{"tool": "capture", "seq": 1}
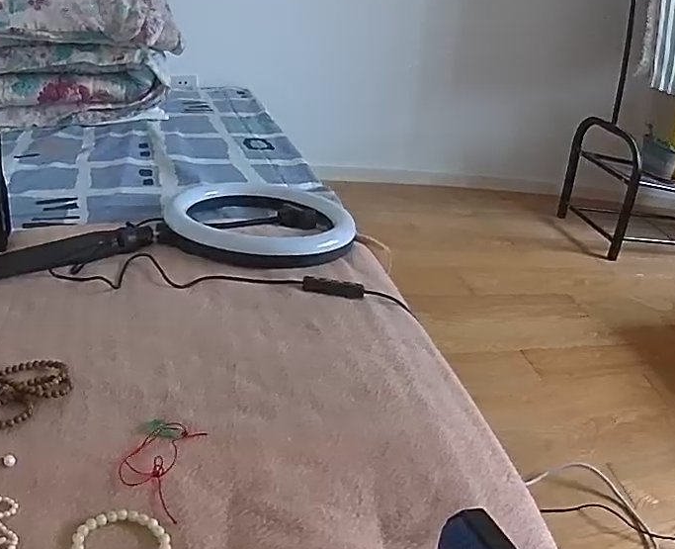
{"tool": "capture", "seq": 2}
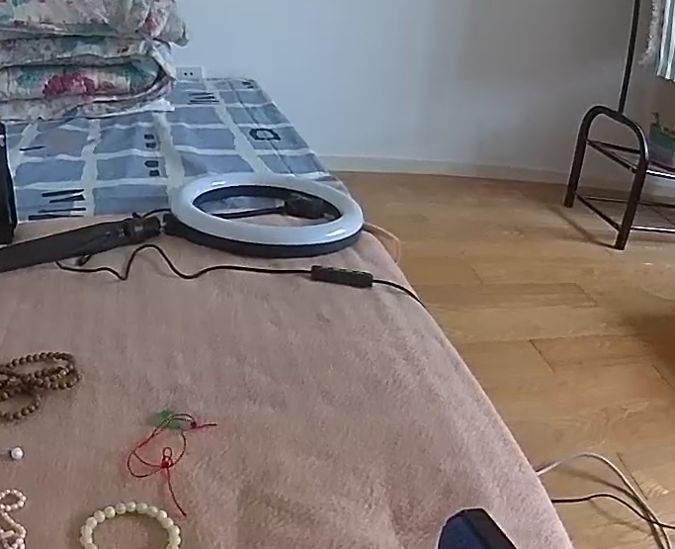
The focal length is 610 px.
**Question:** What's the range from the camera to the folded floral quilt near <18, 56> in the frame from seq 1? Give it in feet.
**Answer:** about 3.7 feet

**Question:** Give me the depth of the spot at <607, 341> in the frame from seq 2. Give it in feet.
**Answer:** about 4.3 feet

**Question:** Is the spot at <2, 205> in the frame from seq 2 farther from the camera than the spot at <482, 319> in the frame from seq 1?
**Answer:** no

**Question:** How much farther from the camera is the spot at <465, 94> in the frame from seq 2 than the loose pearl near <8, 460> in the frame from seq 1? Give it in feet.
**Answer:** 5.4 feet

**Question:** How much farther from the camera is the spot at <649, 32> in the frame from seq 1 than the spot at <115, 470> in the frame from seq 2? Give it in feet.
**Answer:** 4.1 feet

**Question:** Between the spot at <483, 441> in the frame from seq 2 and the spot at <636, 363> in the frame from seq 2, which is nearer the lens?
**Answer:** the spot at <483, 441> in the frame from seq 2

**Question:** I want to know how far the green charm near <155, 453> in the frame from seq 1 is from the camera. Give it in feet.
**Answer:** about 1.4 feet

